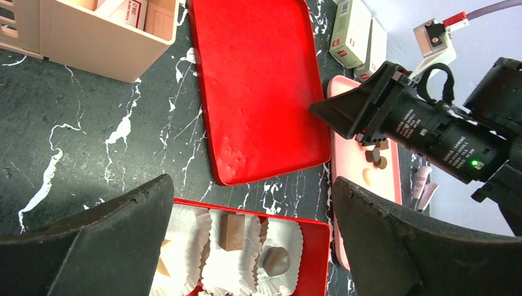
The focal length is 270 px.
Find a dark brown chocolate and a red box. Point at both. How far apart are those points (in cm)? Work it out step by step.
Dark brown chocolate: at (232, 221), depth: about 27.0 cm
Red box: at (321, 237), depth: about 30.3 cm
Offset across the image: about 10.2 cm
Depth offset = 30.3 - 27.0 = 3.3 cm
Straight-line distance = sqrt(offset across the image^2 + depth offset^2) = sqrt(10.2^2 + 3.3^2) = 10.7 cm
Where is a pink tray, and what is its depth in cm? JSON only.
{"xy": [348, 160], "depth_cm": 44.5}
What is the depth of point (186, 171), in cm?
26.4
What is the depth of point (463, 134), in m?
0.269
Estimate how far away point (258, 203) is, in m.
0.317
